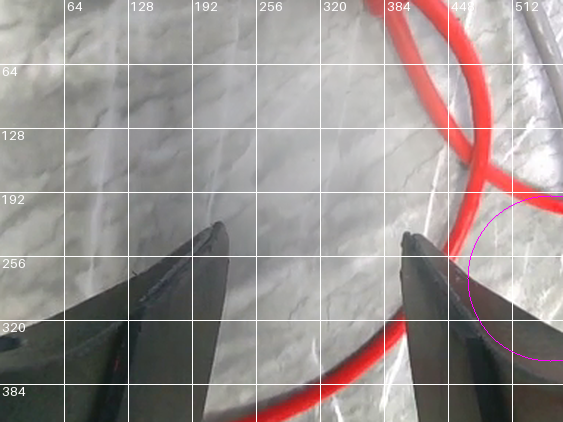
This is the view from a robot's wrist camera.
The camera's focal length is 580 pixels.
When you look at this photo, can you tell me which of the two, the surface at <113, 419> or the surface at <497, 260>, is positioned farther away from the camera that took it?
surface at <497, 260>
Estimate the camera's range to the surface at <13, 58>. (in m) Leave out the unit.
0.127
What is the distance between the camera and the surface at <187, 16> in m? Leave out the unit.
0.137
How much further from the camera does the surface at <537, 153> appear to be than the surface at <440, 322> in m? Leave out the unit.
0.108
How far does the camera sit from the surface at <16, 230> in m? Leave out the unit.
0.140
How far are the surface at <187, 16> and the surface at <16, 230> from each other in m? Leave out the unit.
0.064
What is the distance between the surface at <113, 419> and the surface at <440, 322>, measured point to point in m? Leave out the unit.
0.051
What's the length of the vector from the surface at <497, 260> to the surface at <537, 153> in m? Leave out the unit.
0.043
